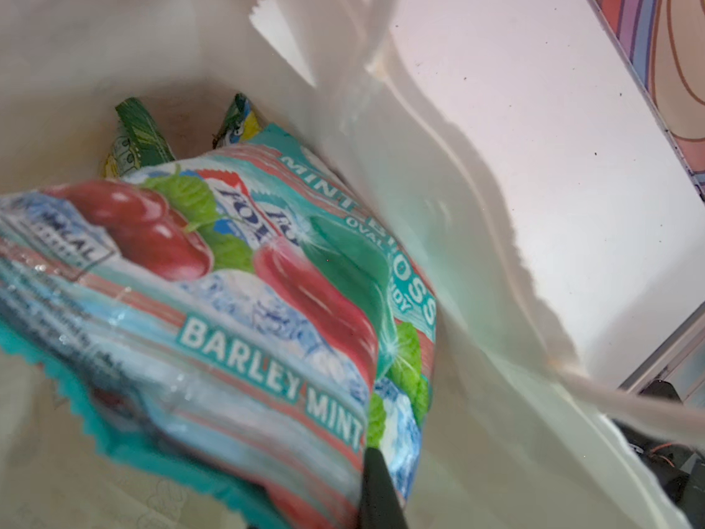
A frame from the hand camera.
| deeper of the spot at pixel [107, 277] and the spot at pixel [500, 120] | spot at pixel [500, 120] |
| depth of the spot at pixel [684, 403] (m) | 0.447 |
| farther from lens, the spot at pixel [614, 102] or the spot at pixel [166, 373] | spot at pixel [614, 102] |
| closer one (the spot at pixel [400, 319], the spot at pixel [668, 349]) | spot at pixel [400, 319] |
